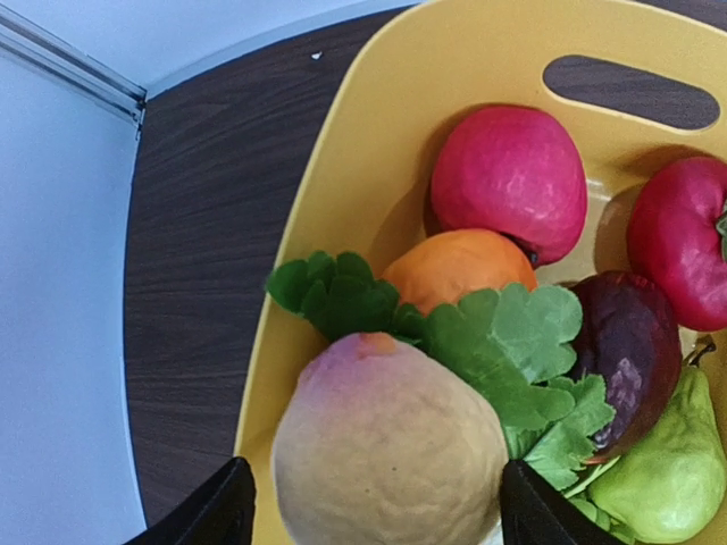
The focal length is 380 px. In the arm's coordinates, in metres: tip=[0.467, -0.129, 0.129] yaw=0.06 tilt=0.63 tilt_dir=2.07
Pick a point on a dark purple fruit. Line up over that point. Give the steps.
Dark purple fruit: at (627, 341)
Spot straight below the gripper: (377, 481)
Gap right in the image ≈ 0.080 m
Gap up in the image ≈ 0.035 m
Image right, in the arm's axes = (cos(yaw), sin(yaw)) = (cos(0.06), sin(0.06)) = (0.998, 0.060)
Image up, in the arm's axes = (-sin(yaw), cos(yaw)) = (-0.060, 0.998)
Move = gap right × image right + gap up × image up = 0.080 × (0.998, 0.060) + 0.035 × (-0.060, 0.998) = (0.078, 0.040) m
Target = tip + move = (0.467, -0.129) + (0.078, 0.040) = (0.545, -0.089) m
Distance to move = √(0.078² + 0.040²) = 0.088 m
Already lined up (within 0.02 m)? 0.088 ≥ 0.02, so no
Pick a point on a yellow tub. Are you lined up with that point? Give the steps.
Yellow tub: at (450, 57)
Spot straight below the gripper: (377, 481)
Gap right in the image ≈ 0.023 m
Gap up in the image ≈ 0.142 m
Image right, in the arm's axes = (cos(yaw), sin(yaw)) = (cos(0.06), sin(0.06)) = (0.998, 0.060)
Image up, in the arm's axes = (-sin(yaw), cos(yaw)) = (-0.060, 0.998)
Move = gap right × image right + gap up × image up = 0.023 × (0.998, 0.060) + 0.142 × (-0.060, 0.998) = (0.014, 0.143) m
Target = tip + move = (0.467, -0.129) + (0.014, 0.143) = (0.481, 0.014) m
Distance to move = √(0.014² + 0.143²) = 0.144 m
Lined up (within 0.02 m)? 0.144 ≥ 0.02, so no
